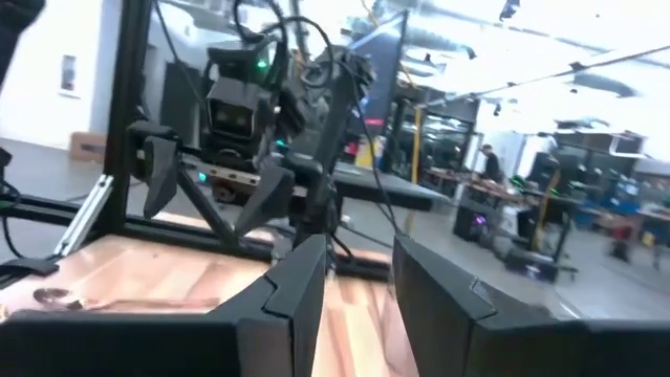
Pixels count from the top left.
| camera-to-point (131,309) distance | 36.3 cm. |
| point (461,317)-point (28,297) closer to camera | Point (461,317). |
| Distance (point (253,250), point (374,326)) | 23.6 cm. |
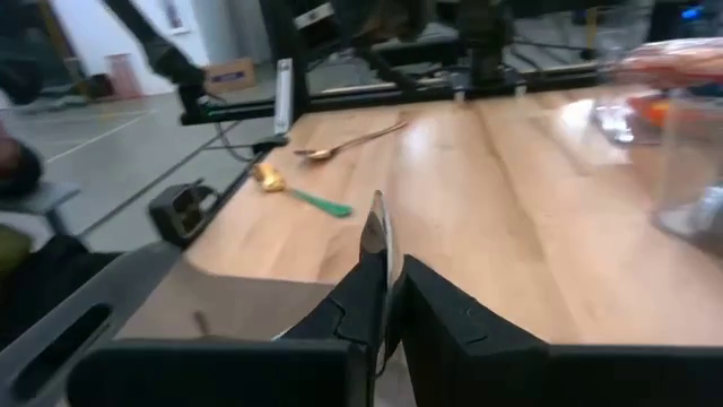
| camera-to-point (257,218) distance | 38.4 cm. |
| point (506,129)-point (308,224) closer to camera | Point (308,224). |
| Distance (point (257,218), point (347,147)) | 18.8 cm. |
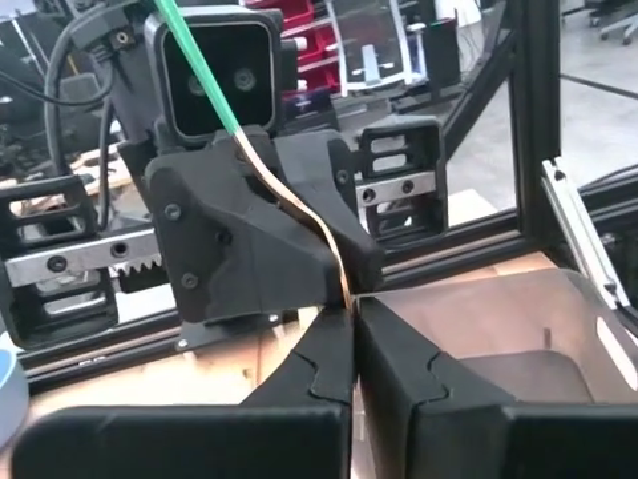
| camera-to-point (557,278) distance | 42.5 cm. |
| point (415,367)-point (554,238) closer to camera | Point (415,367). |
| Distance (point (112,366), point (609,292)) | 52.9 cm. |
